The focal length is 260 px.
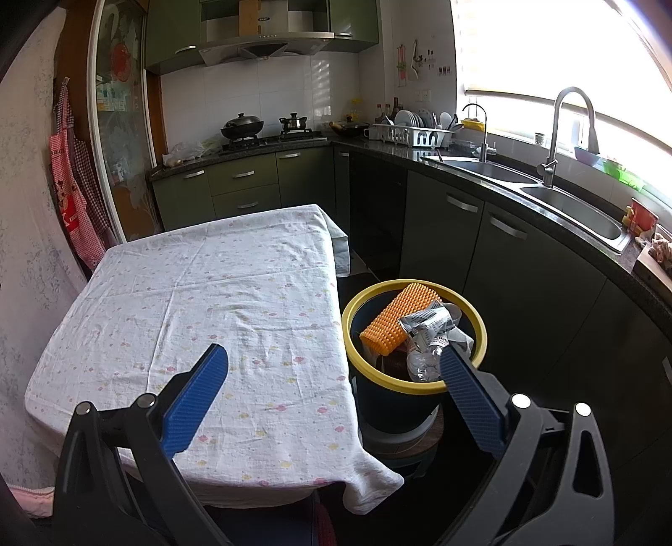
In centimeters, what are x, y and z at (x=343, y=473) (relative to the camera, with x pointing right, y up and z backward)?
(0.9, -17.3, -17.6)

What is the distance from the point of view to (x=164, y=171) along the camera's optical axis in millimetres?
1329

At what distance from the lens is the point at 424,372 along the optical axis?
0.31 metres

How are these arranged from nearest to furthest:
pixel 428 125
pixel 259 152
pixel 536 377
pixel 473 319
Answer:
pixel 473 319 → pixel 536 377 → pixel 428 125 → pixel 259 152

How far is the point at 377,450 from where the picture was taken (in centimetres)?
46.0

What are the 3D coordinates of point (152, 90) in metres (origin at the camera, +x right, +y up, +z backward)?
(-1.368, 1.392, -1.203)

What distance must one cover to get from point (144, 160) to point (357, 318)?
1.75 metres

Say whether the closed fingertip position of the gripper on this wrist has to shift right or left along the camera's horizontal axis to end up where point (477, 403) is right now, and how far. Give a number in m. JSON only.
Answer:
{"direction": "right", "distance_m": 0.048}

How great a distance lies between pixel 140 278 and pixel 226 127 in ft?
4.95

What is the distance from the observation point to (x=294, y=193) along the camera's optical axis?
1.69 meters

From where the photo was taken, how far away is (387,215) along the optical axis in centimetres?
118.3

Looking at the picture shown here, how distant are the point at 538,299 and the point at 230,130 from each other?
1911mm

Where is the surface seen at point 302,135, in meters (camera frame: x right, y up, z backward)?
(-0.225, 1.031, -1.699)

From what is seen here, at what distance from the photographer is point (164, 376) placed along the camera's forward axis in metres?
0.25

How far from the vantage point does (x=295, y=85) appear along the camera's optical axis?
1693mm

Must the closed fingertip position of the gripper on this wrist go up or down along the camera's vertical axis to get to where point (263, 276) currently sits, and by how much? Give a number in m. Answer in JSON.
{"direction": "up", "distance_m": 0.033}

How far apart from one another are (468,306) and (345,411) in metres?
0.29

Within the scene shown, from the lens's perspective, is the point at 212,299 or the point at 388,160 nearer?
the point at 212,299

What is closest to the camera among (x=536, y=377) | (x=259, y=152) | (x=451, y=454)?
(x=536, y=377)

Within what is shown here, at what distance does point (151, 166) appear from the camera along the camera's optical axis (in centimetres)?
137.0

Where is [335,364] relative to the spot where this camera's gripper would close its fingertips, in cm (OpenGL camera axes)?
(0.1, -6.3, -14.7)

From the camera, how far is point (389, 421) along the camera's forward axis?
0.41 meters

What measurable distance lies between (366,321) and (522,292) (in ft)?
1.46

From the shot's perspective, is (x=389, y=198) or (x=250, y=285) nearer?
(x=250, y=285)

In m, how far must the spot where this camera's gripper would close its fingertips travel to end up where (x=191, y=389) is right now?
0.07

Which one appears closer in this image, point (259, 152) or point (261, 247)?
point (261, 247)

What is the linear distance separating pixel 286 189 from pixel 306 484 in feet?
5.59
